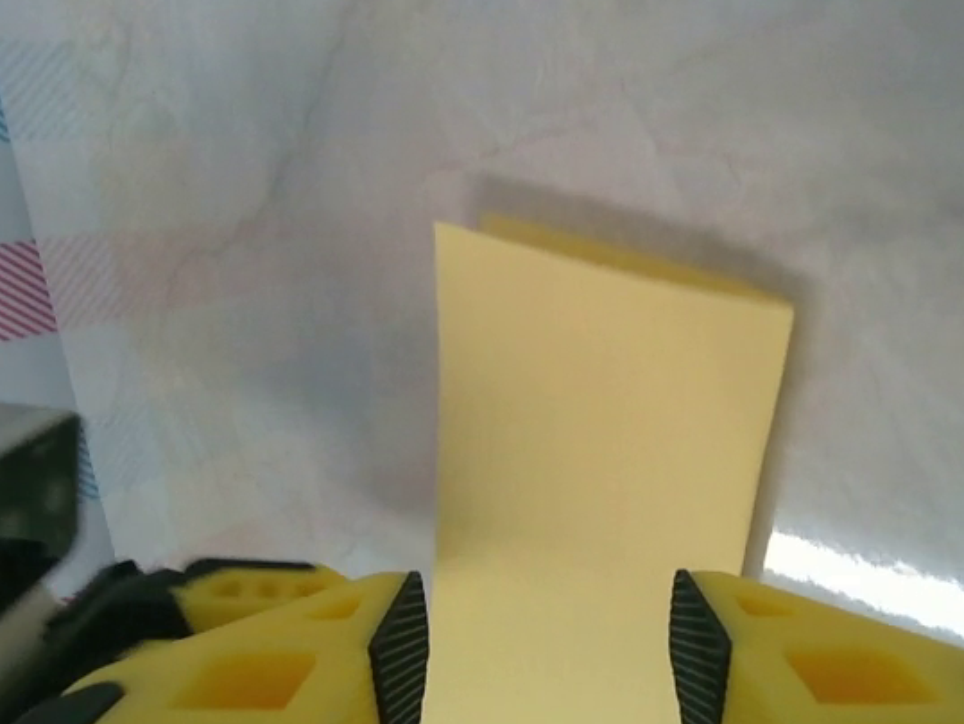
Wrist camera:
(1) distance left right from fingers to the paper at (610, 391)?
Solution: Right: 0.7 in.
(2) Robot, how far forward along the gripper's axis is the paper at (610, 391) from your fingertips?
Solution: 3.4 in.
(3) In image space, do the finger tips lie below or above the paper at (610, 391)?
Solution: Below.
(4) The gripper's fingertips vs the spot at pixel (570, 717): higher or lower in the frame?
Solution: Higher.
